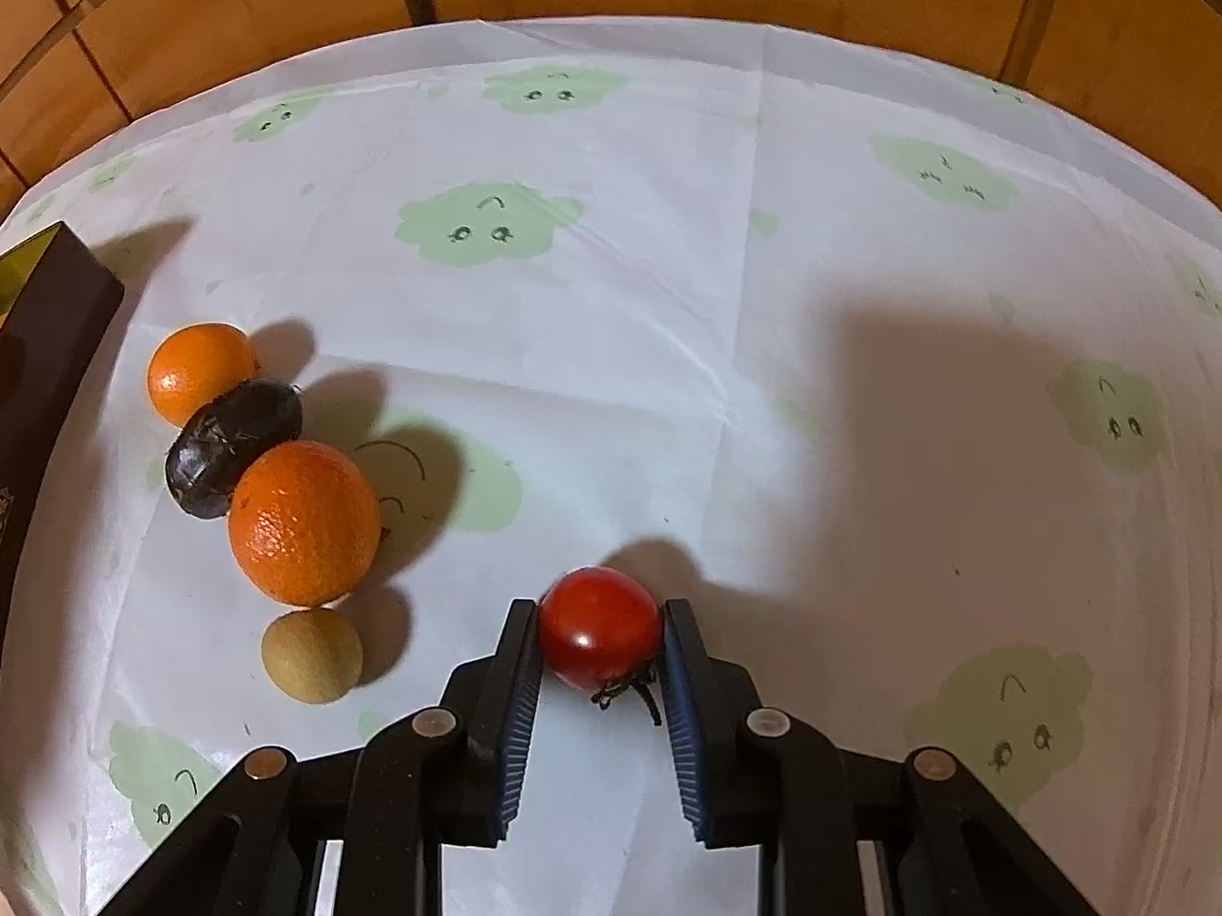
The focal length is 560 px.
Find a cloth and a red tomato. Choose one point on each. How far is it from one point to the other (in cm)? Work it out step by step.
Cloth: at (846, 342), depth ≈ 15.2 cm
Red tomato: at (598, 618), depth ≈ 10.8 cm
Gap in the image plane ≈ 9.9 cm
Depth gap = 15.2 − 10.8 = 4.4 cm
Total distance = √(gap in the image plane² + depth gap²) = √(9.9² + 4.4²) = 10.8 cm
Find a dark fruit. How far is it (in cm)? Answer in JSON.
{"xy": [258, 412], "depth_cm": 12.3}
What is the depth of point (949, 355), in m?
0.148
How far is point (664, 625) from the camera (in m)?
0.114
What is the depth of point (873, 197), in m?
0.176
